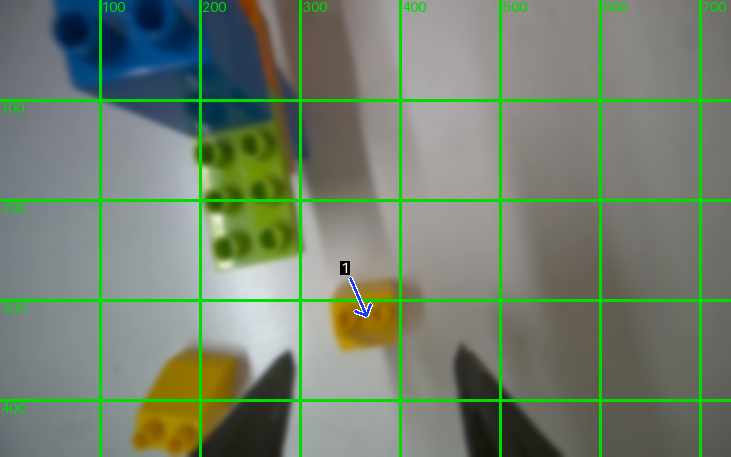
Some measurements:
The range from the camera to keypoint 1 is 126mm.
